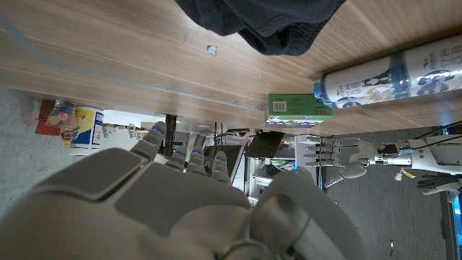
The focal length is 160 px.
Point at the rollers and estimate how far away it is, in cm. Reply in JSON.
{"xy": [397, 76], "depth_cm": 23.1}
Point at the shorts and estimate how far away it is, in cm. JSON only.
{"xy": [260, 21], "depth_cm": 13.9}
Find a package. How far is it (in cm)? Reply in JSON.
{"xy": [299, 107], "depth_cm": 40.7}
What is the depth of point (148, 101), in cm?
52.1
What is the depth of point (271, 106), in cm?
41.8
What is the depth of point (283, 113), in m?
0.41
